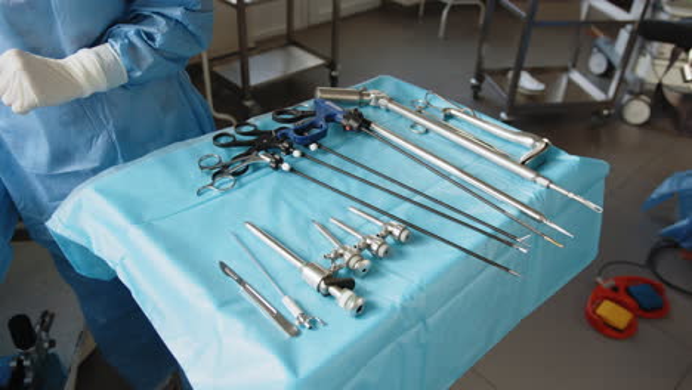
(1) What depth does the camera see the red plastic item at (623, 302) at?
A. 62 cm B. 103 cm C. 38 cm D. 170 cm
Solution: D. 170 cm
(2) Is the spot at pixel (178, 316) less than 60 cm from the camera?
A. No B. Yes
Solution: A. No
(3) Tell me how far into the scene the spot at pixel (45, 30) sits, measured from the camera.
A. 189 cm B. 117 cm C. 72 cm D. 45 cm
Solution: B. 117 cm
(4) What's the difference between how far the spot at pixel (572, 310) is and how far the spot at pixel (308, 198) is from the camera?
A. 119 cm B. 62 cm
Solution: B. 62 cm
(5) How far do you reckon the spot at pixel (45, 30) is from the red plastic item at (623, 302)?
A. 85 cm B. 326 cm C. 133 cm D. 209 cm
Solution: C. 133 cm
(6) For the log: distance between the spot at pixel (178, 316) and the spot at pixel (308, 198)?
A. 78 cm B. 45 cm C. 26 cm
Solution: C. 26 cm
